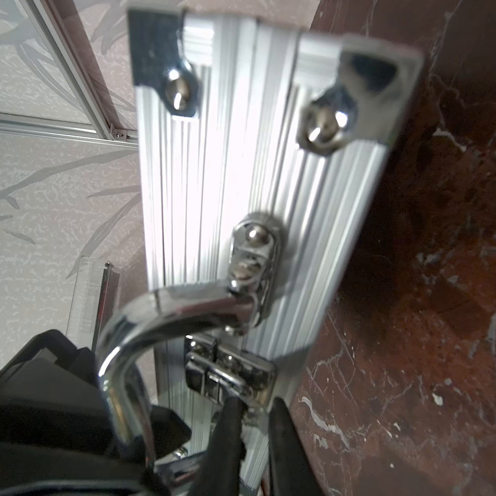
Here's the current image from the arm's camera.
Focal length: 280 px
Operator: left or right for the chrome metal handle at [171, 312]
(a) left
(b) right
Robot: (a) left
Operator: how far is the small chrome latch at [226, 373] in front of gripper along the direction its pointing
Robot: 0.6cm
